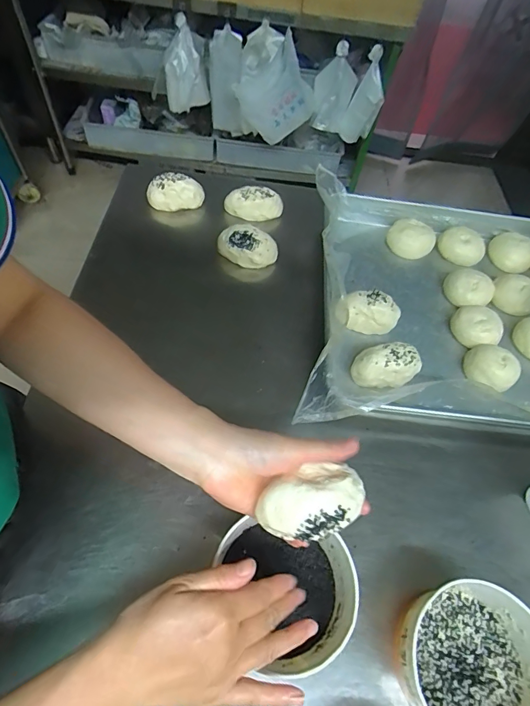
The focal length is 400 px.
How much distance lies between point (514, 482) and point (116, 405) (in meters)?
0.498

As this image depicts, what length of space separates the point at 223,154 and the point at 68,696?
6.541 feet

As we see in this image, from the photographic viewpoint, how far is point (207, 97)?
1.596m

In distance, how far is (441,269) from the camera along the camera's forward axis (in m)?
0.663

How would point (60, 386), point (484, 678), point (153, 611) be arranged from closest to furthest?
1. point (153, 611)
2. point (60, 386)
3. point (484, 678)

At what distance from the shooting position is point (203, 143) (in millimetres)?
1851

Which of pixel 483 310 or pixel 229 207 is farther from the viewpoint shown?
pixel 229 207

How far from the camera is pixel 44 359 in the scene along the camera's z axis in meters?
0.316

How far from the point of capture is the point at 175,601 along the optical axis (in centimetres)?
28.0

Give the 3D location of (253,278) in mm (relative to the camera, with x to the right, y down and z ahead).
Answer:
(-19, -122, 648)

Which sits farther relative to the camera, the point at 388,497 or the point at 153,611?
the point at 388,497

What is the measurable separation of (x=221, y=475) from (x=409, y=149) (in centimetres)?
236.7

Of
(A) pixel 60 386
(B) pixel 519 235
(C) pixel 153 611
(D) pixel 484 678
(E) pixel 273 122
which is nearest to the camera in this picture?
(C) pixel 153 611

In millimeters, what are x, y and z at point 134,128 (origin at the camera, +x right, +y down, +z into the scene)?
(-578, -995, 1761)

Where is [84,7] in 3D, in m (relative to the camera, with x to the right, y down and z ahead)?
(-0.691, -1.325, 1.520)

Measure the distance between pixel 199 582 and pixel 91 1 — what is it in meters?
2.041

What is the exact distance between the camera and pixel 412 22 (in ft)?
4.235

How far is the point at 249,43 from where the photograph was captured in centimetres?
143.1

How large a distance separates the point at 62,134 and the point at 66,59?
30.8 centimetres

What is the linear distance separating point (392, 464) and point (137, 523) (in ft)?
0.988

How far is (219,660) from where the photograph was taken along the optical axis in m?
0.272

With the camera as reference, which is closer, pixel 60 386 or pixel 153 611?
pixel 153 611

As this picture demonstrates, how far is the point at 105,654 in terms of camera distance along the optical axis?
0.259 metres
